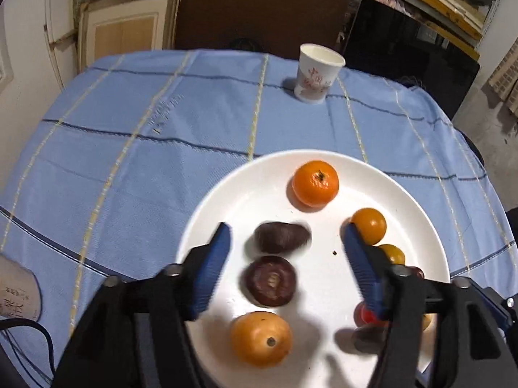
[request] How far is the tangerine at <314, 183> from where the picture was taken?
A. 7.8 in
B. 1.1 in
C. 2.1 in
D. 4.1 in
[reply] A
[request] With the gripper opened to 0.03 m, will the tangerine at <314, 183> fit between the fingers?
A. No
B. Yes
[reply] A
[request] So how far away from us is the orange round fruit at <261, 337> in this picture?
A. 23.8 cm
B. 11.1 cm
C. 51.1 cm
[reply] B
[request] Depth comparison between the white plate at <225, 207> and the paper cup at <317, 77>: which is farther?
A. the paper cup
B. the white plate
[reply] A
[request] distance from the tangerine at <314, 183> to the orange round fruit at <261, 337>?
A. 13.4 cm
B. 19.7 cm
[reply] A
